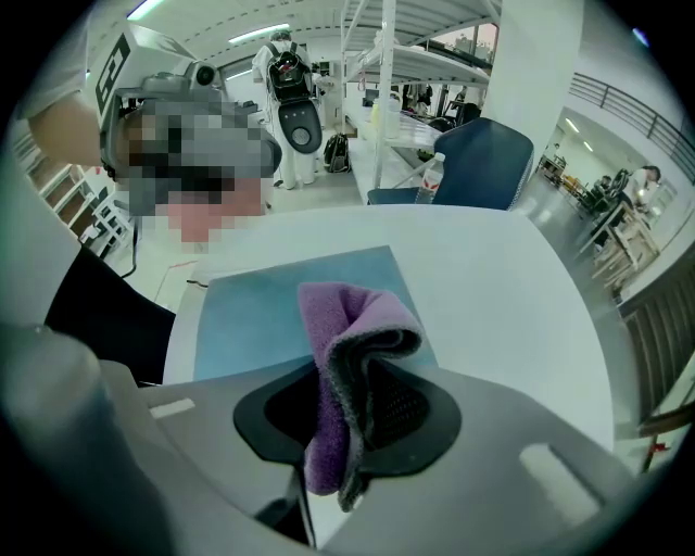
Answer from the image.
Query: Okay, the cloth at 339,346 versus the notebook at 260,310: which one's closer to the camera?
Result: The cloth
